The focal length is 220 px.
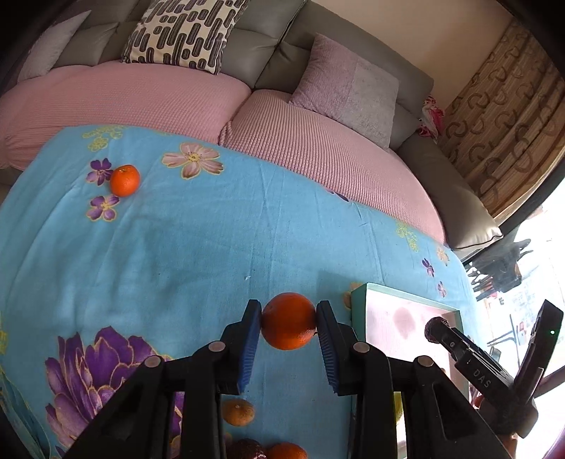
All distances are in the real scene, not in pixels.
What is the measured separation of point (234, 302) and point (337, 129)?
601mm

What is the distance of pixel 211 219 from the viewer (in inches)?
9.35

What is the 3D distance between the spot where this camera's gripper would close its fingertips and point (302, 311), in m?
0.018

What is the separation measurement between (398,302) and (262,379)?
22.9 centimetres

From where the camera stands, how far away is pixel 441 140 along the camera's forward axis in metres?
1.022

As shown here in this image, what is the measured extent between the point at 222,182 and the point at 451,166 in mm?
1029

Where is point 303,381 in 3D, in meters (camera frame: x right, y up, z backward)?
(0.017, -0.131, -0.186)

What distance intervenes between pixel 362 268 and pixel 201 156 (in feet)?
0.952

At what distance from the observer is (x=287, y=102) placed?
590mm

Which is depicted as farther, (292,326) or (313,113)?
(313,113)

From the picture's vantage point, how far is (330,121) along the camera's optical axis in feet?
1.972

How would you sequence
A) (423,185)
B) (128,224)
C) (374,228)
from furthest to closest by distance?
1. (423,185)
2. (374,228)
3. (128,224)

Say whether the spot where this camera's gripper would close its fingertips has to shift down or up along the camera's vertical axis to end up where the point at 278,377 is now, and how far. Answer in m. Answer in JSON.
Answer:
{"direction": "down", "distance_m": 0.087}

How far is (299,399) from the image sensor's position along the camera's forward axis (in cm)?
17.3

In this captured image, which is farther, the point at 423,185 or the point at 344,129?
the point at 423,185

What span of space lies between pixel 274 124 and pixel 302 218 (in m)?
0.286

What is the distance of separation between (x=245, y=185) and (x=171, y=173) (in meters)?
0.105

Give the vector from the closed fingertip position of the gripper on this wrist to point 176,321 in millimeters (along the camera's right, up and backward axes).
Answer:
(-97, -29, -36)

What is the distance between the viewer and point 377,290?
0.264 metres

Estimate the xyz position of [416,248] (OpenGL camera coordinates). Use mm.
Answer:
(291, 2, -425)

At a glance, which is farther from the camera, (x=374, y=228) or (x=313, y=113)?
(x=313, y=113)

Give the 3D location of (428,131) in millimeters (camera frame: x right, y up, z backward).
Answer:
(773, 640, -863)

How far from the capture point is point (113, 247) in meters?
0.167

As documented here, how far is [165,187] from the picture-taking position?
22.8 cm

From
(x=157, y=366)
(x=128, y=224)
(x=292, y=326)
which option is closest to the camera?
(x=157, y=366)

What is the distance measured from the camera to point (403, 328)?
28.0cm

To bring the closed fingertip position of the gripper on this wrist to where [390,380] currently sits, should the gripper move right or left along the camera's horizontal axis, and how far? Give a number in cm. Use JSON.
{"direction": "right", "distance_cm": 3.5}
